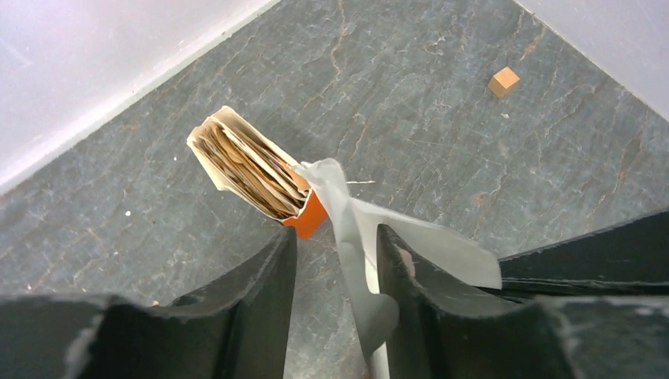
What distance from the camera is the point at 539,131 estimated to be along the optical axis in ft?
1.482

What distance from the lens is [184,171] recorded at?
480 mm

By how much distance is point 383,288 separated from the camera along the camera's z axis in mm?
116

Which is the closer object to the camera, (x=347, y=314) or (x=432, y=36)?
(x=347, y=314)

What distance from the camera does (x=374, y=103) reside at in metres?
0.483

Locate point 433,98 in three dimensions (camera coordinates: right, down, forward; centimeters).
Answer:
(13.1, -12.9, 47.8)

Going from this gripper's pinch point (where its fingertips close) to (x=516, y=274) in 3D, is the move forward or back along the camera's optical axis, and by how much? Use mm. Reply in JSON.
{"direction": "back", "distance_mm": 36}

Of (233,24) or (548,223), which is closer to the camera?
(548,223)

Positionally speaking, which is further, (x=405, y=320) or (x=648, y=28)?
(x=648, y=28)

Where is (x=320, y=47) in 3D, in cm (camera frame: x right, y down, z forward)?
(-2.9, -21.7, 51.7)

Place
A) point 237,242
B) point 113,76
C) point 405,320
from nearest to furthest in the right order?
point 405,320 → point 237,242 → point 113,76

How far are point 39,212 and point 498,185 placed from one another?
637mm

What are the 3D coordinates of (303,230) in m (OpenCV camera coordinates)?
(-0.042, 0.046, 0.392)

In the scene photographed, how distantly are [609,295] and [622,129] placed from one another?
1.570ft

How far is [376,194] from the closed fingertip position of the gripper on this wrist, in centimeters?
30.3

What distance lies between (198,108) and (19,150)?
0.263 metres

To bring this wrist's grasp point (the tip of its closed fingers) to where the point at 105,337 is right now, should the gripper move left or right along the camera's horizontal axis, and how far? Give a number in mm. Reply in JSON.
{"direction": "left", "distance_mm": 20}

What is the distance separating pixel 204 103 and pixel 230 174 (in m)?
0.223

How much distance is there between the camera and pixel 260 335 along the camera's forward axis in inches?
3.01

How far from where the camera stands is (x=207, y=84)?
51.7 centimetres

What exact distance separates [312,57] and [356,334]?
39.2 centimetres

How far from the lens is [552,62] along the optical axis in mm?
478

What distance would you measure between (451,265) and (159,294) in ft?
1.392

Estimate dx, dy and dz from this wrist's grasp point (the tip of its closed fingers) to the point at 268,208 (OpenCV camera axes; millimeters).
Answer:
(-66, -1, 178)

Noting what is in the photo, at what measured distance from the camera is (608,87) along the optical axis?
0.460 metres

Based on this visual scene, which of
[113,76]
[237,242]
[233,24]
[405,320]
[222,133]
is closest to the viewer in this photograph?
[405,320]

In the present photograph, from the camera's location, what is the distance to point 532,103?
0.464 meters
